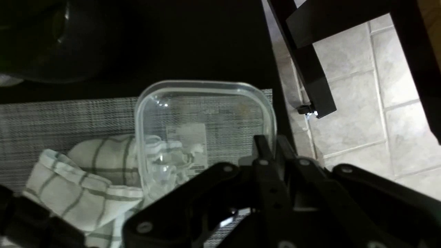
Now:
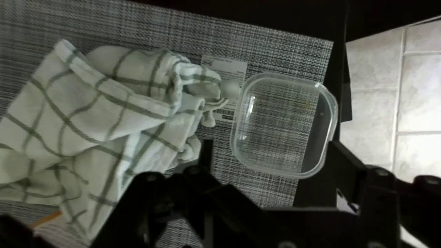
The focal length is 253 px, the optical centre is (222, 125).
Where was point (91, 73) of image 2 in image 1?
[74, 172]
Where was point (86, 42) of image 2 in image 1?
[65, 140]
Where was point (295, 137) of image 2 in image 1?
hidden
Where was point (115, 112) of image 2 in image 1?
[99, 203]
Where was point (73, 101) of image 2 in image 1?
[63, 200]
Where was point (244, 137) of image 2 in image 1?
hidden
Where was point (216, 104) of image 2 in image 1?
[186, 165]
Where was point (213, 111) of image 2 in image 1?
[186, 170]
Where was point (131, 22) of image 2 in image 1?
[99, 115]
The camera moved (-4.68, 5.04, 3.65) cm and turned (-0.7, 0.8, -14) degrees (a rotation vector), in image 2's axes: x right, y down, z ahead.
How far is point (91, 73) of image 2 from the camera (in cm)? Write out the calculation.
Match in image 1: (74, 172)
Lens distortion: small
Corrected for the turn = (74, 172) rotated by (0.7, -0.8, 14) degrees = (63, 131)
Disparity in y = 131 - 73 = 58 px
Pixels from centre = 131 - 125 = 6 px
Depth = (focal length * move down - pixels from centre * move ahead) / disparity = (253 * 5.04 - 6 * 3.65) / 58 = (1275.12 - 21.9) / 58 = 1253.22 / 58 = 21.6 cm
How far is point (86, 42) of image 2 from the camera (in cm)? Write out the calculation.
Match in image 1: (65, 140)
Lens distortion: small
Corrected for the turn = (65, 140) rotated by (0.7, -0.8, 14) degrees = (61, 98)
Disparity in y = 98 - 42 = 56 px
Pixels from centre = 98 - 125 = -27 px
Depth = (focal length * move down - pixels from centre * move ahead) / disparity = (253 * 5.04 - (-27) * 3.65) / 56 = (1275.12 - (-98.55)) / 56 = 1373.67 / 56 = 24.5 cm
